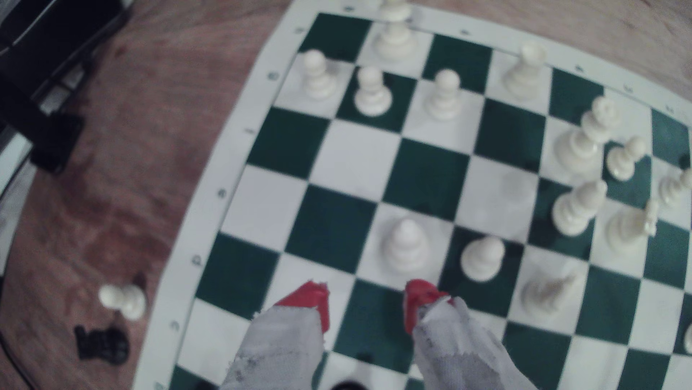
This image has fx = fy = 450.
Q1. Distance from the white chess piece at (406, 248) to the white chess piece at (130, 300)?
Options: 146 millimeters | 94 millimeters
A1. 146 millimeters

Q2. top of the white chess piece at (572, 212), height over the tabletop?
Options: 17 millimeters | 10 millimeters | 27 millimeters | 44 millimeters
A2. 44 millimeters

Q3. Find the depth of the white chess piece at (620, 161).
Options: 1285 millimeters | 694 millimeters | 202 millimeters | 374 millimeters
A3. 202 millimeters

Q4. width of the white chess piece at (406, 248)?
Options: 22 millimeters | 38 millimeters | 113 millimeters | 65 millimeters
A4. 22 millimeters

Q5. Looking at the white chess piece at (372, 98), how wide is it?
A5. 18 millimeters

